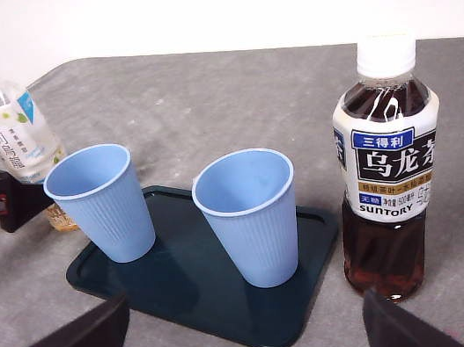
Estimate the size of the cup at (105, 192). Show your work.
Real span ≈ 12.2 cm
Edge pixels: (70, 155), (153, 241)
Span in pixels = √((153 - 70)² + (241 - 155)²) = 120 px
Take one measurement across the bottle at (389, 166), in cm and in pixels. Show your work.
Real span ≈ 5.4 cm
Edge pixels: (340, 162), (431, 170)
Span in pixels = √((431 - 340)² + (170 - 162)²) = 91 px
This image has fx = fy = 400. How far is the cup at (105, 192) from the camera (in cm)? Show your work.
Depth = focal length · real span / span in pixels = 400 · 12.2 / 120 = 40.7 cm
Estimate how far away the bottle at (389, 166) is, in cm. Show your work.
Depth = focal length · real span / span in pixels = 400 · 5.4 / 91 = 23.7 cm
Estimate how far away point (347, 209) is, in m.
0.289
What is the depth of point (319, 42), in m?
0.720
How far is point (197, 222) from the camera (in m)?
0.450
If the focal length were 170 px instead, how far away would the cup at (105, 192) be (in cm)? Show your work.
Depth = focal length · real span / span in pixels = 170 · 12.2 / 120 = 17.3 cm
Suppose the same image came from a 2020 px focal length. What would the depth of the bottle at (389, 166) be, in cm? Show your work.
Depth = focal length · real span / span in pixels = 2020 · 5.4 / 91 = 119.9 cm
